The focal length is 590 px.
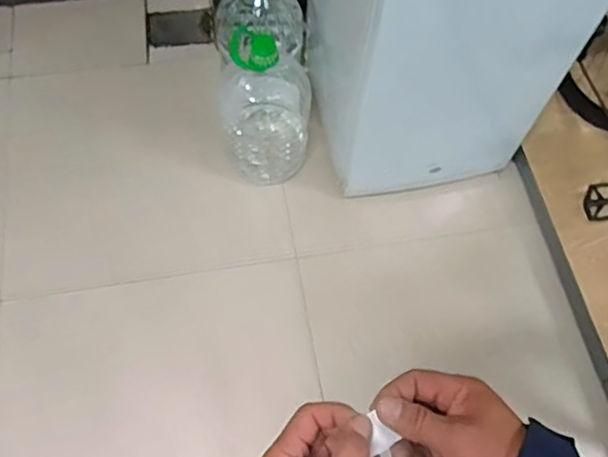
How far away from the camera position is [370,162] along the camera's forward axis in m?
1.56

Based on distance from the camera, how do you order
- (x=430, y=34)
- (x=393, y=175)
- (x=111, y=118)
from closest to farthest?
(x=430, y=34) → (x=393, y=175) → (x=111, y=118)

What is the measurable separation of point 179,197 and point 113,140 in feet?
0.93

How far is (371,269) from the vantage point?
5.160ft

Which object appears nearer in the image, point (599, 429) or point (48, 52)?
point (599, 429)

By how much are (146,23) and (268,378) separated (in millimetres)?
1114

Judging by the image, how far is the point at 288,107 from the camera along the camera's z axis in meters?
1.62

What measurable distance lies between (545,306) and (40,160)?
145.1 cm

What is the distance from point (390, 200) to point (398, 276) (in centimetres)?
20.5

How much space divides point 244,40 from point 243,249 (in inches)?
21.73

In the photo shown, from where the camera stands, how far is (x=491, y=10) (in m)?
1.32

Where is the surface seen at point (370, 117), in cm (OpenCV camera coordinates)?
(17.3, -28.6, 151.8)

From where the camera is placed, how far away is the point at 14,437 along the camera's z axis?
1321 millimetres

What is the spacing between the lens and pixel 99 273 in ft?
5.02

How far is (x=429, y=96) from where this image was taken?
1.49 metres

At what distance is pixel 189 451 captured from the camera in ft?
4.60

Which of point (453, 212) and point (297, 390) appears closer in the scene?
point (297, 390)

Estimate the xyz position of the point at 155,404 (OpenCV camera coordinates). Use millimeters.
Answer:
(-362, 428, 1430)

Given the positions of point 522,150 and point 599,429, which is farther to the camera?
point 522,150

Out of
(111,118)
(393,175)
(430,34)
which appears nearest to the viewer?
(430,34)

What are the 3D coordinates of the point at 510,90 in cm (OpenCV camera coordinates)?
(50.5, -33.7, 143.5)

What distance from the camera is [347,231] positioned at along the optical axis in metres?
1.58

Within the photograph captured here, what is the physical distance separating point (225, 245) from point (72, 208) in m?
0.45
